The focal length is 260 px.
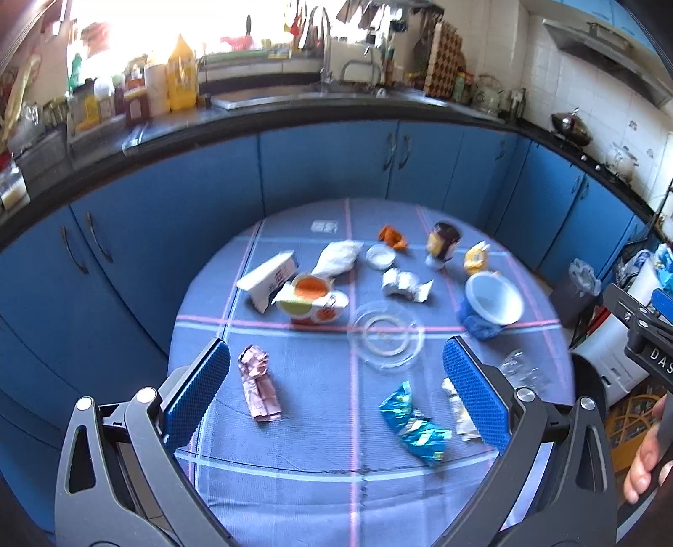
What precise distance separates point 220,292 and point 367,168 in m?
0.473

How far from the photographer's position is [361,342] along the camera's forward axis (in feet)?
0.952

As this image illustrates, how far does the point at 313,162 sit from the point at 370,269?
287 mm

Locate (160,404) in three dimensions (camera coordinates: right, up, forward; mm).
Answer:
(-56, -43, 62)

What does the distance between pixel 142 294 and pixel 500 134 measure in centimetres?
141.4

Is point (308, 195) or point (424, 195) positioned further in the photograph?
point (424, 195)

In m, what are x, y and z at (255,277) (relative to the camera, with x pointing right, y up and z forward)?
(-0.097, -0.008, 0.308)

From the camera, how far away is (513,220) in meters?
1.310

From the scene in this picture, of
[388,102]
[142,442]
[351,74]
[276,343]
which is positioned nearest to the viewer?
[142,442]

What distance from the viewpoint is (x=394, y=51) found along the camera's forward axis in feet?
2.963

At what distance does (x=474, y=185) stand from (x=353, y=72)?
72.8cm

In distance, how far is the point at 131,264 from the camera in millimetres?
389

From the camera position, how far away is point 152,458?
39 millimetres

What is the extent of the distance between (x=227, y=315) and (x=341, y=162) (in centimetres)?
42.8

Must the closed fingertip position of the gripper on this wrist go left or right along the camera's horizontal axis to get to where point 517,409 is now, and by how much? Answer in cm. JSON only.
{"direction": "right", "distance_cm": 5.9}

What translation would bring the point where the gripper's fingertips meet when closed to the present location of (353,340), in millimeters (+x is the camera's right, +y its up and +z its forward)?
(22, -44, 161)

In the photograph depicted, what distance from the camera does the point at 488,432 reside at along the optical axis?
0.064m

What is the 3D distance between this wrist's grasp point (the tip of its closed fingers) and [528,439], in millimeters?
102

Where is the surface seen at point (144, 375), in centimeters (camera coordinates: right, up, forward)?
(-55.4, -30.2, 55.7)

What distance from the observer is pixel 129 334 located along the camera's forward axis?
464 millimetres

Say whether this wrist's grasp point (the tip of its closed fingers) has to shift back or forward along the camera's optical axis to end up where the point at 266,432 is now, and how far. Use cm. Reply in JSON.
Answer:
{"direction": "forward", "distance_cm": 7.7}

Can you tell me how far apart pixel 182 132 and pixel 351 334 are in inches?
15.99

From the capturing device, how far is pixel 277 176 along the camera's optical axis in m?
0.495

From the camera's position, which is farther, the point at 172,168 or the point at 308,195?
the point at 308,195

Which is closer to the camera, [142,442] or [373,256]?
[142,442]

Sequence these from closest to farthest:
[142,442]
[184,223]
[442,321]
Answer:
[142,442], [442,321], [184,223]

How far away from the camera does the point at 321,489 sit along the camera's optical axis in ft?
0.562
